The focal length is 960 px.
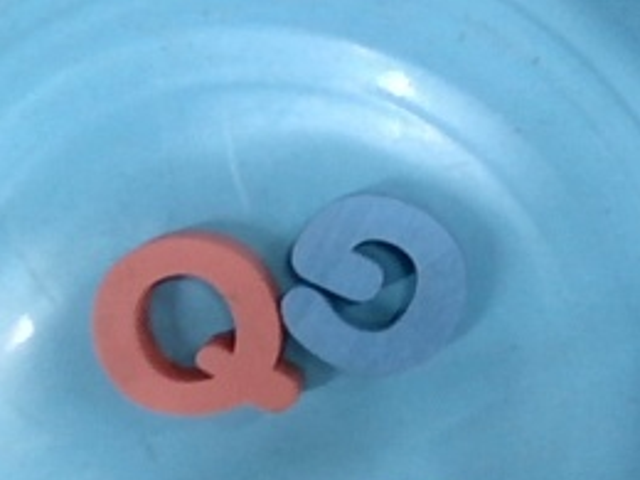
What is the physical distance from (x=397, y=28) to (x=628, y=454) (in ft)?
0.29

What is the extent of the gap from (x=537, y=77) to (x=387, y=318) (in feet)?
0.16

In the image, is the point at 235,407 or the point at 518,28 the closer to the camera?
the point at 518,28

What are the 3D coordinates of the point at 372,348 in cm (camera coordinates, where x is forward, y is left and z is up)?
(17.0, -1.0, -1.9)

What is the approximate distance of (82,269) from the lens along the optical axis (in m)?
0.18

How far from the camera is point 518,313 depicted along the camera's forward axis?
170 mm

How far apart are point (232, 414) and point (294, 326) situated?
0.02 metres

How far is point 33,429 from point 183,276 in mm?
42

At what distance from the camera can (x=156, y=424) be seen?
0.595 feet

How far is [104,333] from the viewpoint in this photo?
0.17 metres

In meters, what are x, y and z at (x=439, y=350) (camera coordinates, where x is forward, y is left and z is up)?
(0.172, -0.022, -0.020)

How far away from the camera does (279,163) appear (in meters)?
0.17

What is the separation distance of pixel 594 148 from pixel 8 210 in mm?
103

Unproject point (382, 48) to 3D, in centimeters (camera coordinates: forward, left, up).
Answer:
(16.6, -1.1, 3.3)

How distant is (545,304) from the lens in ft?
0.56

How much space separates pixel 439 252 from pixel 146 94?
57 mm

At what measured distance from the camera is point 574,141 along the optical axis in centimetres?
16.2

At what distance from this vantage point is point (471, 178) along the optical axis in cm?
16.8

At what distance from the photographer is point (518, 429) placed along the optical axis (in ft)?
0.57
